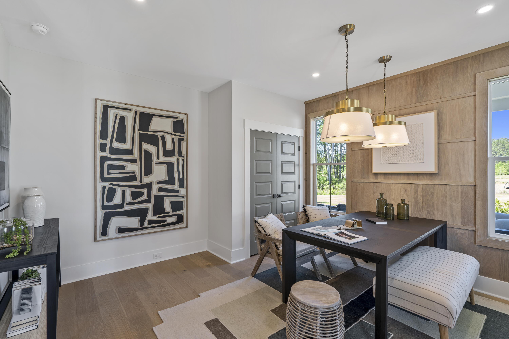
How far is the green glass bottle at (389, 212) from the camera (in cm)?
293.3
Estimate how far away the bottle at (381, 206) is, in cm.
311.0
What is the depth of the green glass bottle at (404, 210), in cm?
287.7
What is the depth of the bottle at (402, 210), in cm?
287.7
